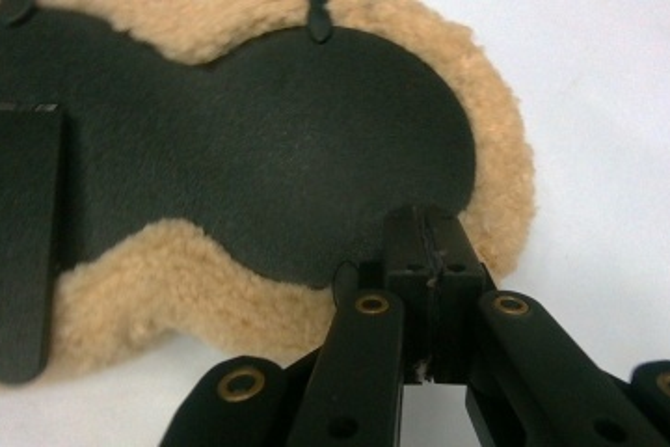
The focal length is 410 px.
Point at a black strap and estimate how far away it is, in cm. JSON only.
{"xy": [17, 243], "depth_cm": 9.4}
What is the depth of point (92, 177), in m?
0.10
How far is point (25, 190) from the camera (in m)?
0.10
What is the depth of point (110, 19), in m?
0.12
